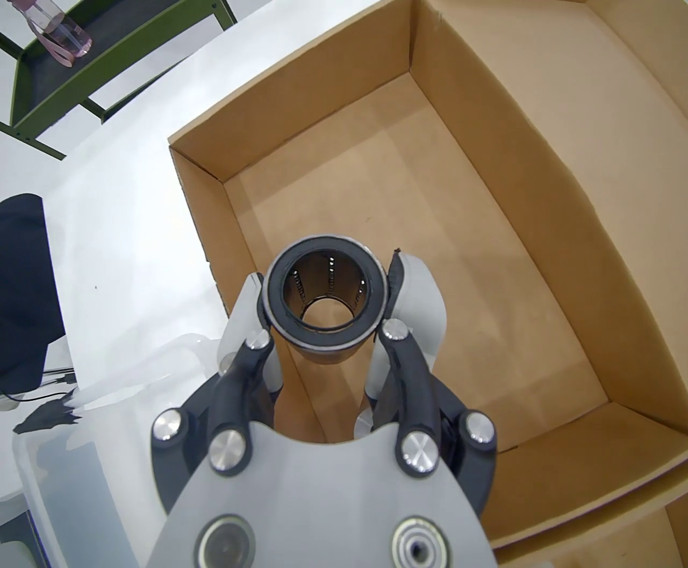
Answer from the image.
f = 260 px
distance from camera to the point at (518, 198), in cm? approximately 16.7 centimetres
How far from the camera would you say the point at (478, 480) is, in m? approximately 0.057 metres
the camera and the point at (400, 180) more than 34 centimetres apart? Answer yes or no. no
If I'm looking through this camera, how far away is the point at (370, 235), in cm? approximately 21.1 centimetres
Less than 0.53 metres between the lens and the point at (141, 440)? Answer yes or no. yes
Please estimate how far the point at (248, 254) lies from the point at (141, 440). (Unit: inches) approximately 8.6 inches
